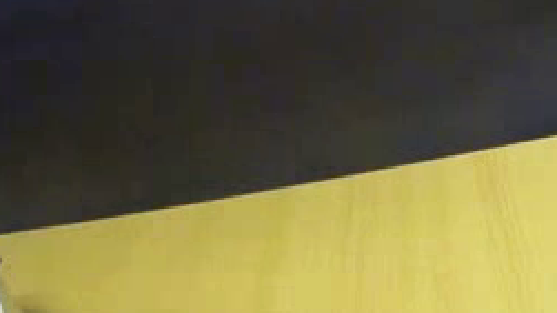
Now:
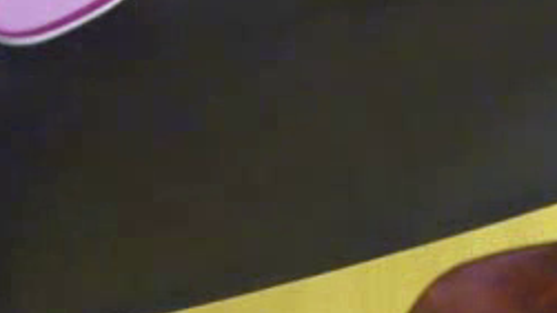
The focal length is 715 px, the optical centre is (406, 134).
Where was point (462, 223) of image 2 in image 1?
[436, 151]
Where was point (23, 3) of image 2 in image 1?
out of view
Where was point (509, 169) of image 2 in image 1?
[481, 108]
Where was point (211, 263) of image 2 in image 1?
[220, 161]
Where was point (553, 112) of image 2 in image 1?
[524, 63]
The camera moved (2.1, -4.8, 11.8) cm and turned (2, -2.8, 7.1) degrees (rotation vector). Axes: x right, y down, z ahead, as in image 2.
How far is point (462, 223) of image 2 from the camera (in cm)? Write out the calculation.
Same point in image 1: (436, 151)
Lens distortion: too large to triangulate
Depth by eye: about 60.2 cm
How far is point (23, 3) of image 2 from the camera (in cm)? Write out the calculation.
Same point in image 1: out of view, so can't triangulate
Depth by eye: about 37.9 cm
